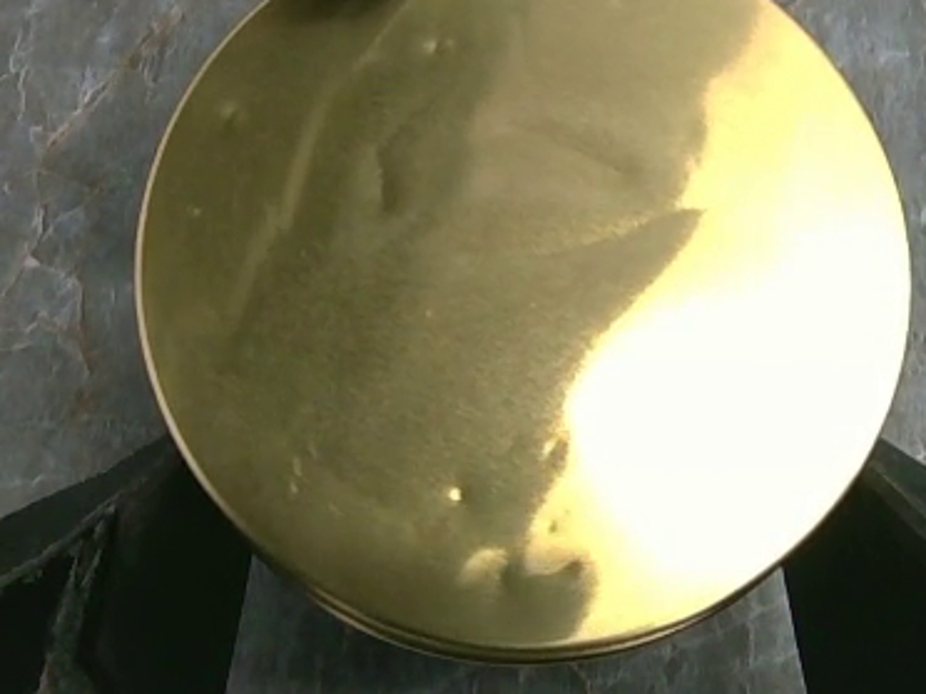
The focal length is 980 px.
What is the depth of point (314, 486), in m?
0.094
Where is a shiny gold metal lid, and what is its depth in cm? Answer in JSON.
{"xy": [523, 279], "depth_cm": 10.0}
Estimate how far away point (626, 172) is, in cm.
10.3
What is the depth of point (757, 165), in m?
0.105
